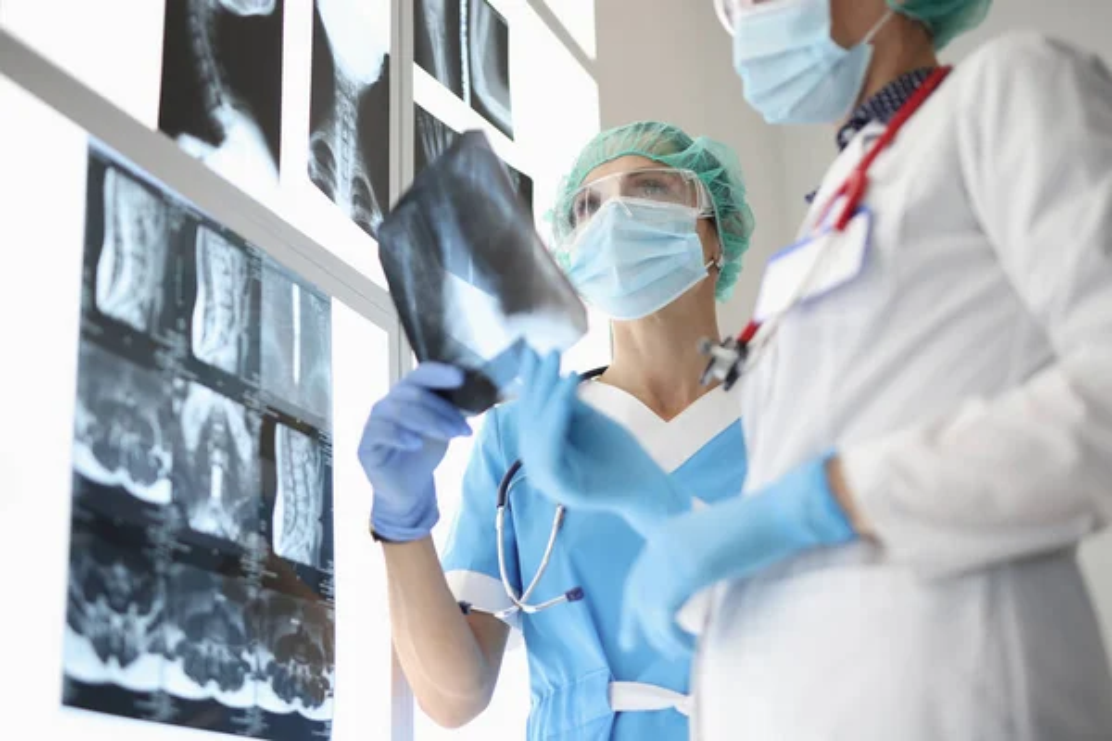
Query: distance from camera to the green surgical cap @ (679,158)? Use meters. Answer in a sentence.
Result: Looking through the camera, the green surgical cap @ (679,158) is about 2.375 m away.
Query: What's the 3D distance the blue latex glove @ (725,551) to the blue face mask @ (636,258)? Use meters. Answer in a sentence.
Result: A string stretched from the blue latex glove @ (725,551) to the blue face mask @ (636,258) would measure 0.834 m.
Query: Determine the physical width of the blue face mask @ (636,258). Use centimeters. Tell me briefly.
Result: The blue face mask @ (636,258) has a width of 15.3 cm.
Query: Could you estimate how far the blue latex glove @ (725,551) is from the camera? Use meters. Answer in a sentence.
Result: In camera coordinates, the blue latex glove @ (725,551) has a depth of 1.464 m.
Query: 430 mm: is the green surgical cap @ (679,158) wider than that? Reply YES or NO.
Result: NO
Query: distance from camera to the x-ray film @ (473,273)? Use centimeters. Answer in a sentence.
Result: From the viewpoint of this photo, the x-ray film @ (473,273) is 183.2 cm away.
